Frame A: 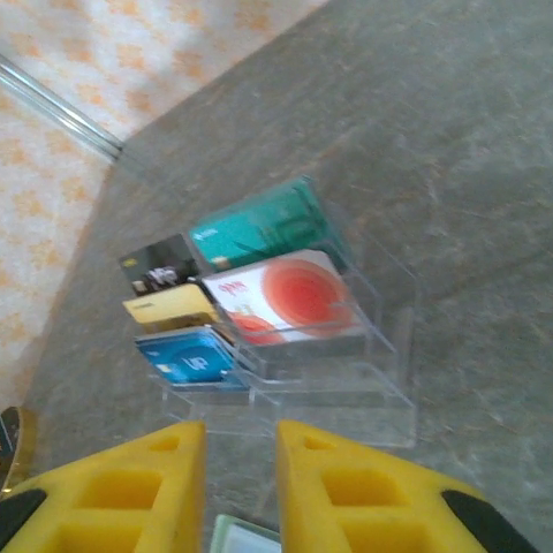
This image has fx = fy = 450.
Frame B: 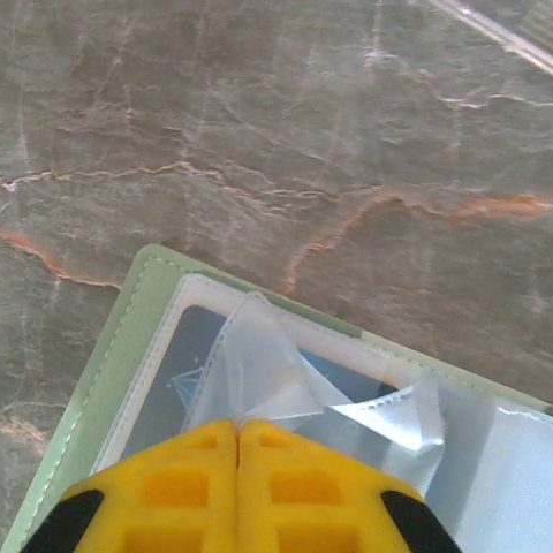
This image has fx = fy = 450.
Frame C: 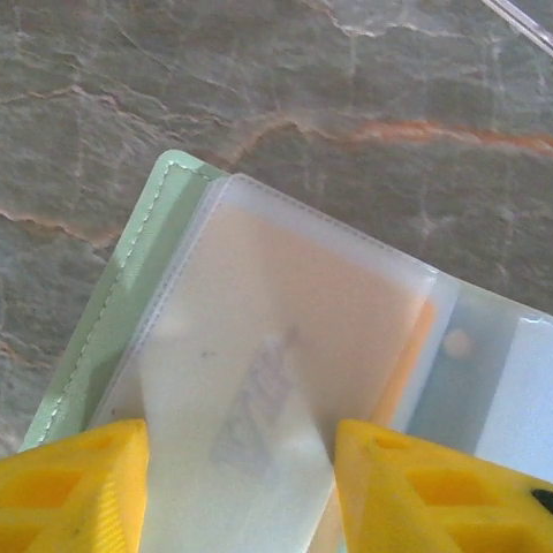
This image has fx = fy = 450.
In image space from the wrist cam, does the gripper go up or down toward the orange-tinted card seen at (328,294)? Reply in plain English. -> For the fingers to point right at the orange-tinted card seen at (328,294), the wrist-cam view says move up.
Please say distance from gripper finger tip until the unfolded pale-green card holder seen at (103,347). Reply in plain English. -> The distance separating the unfolded pale-green card holder seen at (103,347) from the fingertips is 3.9 cm.
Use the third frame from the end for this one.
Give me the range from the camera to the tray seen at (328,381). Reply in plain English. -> From the look of it, the tray seen at (328,381) is 30.2 cm from the camera.
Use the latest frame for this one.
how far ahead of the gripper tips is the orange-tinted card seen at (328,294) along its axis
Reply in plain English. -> Moving straight along its axis, the tool tip reaches the level of the orange-tinted card seen at (328,294) after 2.1 cm.
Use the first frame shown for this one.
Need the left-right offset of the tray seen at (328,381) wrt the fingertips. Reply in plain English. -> Lining my fingers up with the tray seen at (328,381) takes a sideways move of 5.9 cm to the right.
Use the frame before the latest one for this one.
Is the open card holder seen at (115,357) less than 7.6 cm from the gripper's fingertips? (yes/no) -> yes
